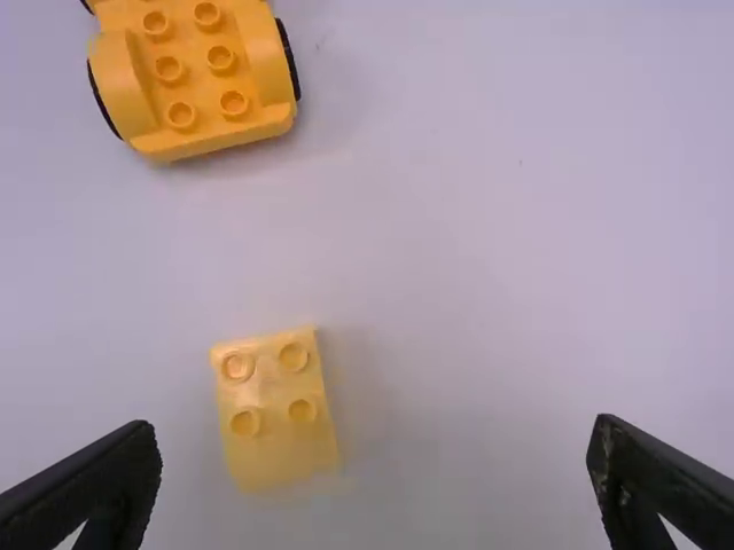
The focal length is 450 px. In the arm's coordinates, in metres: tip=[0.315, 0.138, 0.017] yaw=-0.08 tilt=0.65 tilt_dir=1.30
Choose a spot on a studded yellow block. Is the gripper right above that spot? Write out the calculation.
Studded yellow block: pixel (279, 440)
Going straight down, the gripper lands at: (348, 415)
Error right in the image ≈ -0.021 m
Error up in the image ≈ -0.005 m
Image right, in the arm's axes = (cos(yaw), sin(yaw)) = (cos(-0.08), sin(-0.08)) = (0.997, -0.080)
Image up, in the arm's axes = (-sin(yaw), cos(yaw)) = (0.080, 0.997)
Move = error right × image right + error up × image up = -0.021 × (0.997, -0.080) + (-0.005) × (0.080, 0.997) = (-0.021, -0.003) m
New position = tip + move = (0.315, 0.138) + (-0.021, -0.003) = (0.294, 0.135) m
Length of the move = √((-0.021)² + (-0.003)²) = 0.021 m
Lined up (within 0.02 m)? 0.021 ≥ 0.02, so no
